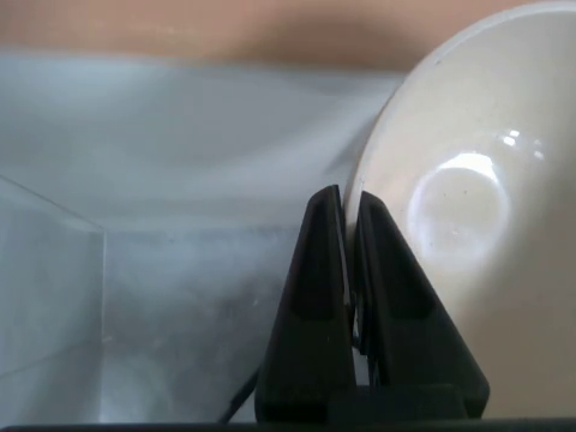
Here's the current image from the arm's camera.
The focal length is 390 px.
[request] How much farther off is point (11, 372) than point (462, 59)? Use a full sentence.
[reply] Compared with point (462, 59), point (11, 372) is farther from the lens by 37.7 cm.
[request] How much farther off is point (49, 414) than point (529, 295)? Use a full sentence.
[reply] Compared with point (529, 295), point (49, 414) is farther from the lens by 44.6 cm.
[request] How much farther off is point (84, 401) than point (481, 160)? Use a full sentence.
[reply] Compared with point (481, 160), point (84, 401) is farther from the lens by 58.3 cm.
[request] What's the depth to point (520, 174)? Use a full sentence.
[reply] Measured from the camera, point (520, 174) is 17.2 cm away.
